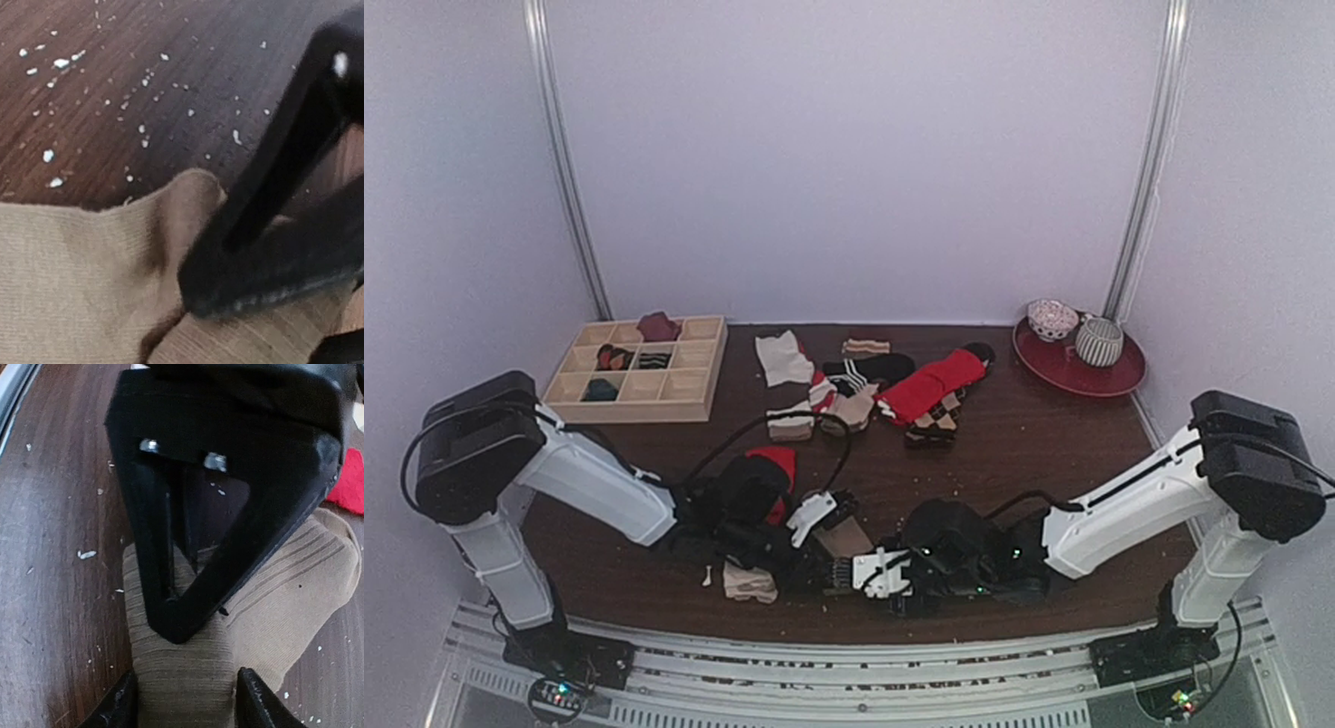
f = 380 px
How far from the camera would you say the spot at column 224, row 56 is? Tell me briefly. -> The camera is 17.0 centimeters from the spot at column 224, row 56.
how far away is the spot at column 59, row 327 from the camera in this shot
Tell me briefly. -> About 9.4 centimeters from the camera.
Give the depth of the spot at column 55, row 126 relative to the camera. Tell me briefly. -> About 12.2 centimeters.
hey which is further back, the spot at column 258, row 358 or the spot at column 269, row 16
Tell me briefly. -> The farther one is the spot at column 269, row 16.
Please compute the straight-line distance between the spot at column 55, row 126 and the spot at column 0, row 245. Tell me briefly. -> It comes to 4.5 centimeters.
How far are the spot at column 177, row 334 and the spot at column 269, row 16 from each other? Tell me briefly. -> Somewhere around 18.4 centimeters.
